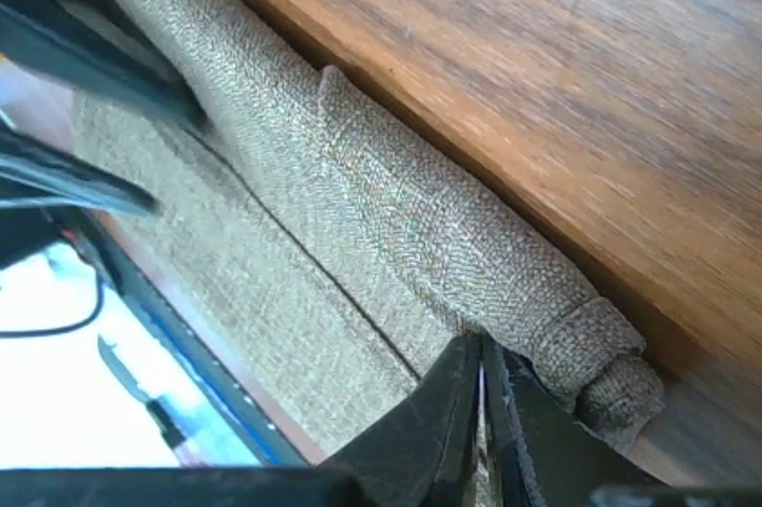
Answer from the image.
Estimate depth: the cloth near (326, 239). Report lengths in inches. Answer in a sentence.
The estimated depth of the cloth from the camera is 7.0in.
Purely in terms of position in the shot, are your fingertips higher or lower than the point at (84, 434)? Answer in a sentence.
The fingertips are higher in the shot.
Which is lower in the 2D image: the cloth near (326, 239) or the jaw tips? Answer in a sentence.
The jaw tips are lower in the 2D image.
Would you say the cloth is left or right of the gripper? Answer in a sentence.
Horizontally, the cloth is offset from the gripper to the left.
